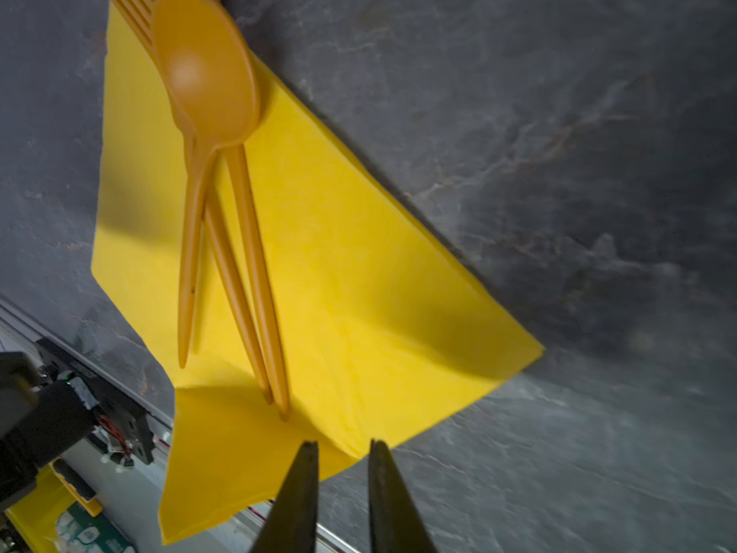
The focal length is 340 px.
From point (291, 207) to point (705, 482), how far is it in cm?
14.5

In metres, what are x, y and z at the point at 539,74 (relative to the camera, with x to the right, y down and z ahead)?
(0.039, -0.044, 0.081)

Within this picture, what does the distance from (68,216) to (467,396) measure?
0.279 metres

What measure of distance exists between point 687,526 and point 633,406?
0.132 ft

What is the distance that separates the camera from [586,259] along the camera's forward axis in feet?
0.299

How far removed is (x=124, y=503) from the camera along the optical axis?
459 millimetres

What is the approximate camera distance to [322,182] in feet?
0.375

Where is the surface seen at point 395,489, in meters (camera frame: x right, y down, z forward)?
(0.006, 0.044, 0.075)

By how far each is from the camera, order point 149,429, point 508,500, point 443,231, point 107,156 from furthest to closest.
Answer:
point 149,429
point 107,156
point 508,500
point 443,231

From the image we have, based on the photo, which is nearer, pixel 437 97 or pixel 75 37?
pixel 437 97

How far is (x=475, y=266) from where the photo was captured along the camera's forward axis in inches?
4.12

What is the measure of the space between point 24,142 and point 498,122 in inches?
11.93

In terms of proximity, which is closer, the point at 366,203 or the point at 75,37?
the point at 366,203

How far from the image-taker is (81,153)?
7.18 inches

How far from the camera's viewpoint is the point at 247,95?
10.2cm

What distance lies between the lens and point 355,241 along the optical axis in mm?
118

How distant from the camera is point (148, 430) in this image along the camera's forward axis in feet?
0.997
